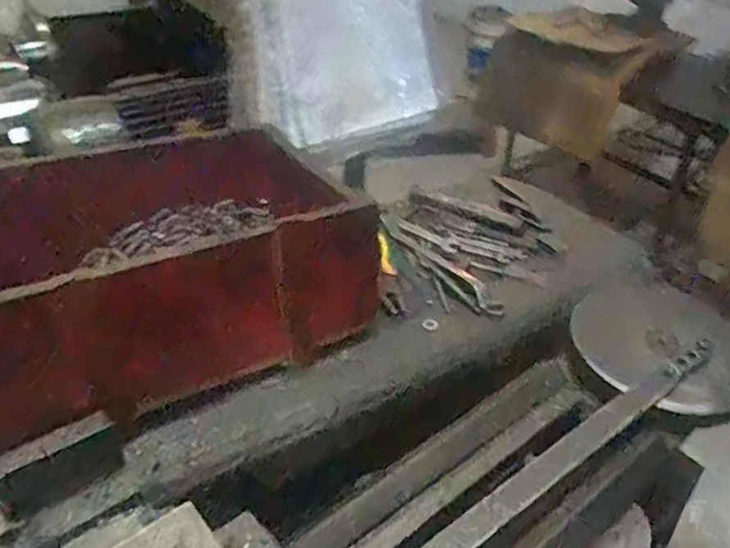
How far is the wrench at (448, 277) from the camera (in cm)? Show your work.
Edges: (385, 233), (503, 305)
Physical size across the line of sight: about 17.5 cm
Size in the image = sqrt((503 - 385)^2 + (305 - 233)^2) = 138 px
Focal length: about 630 px
Depth = focal length * physical size / size in the image = 630 * 17.5 / 138 = 79.9 cm
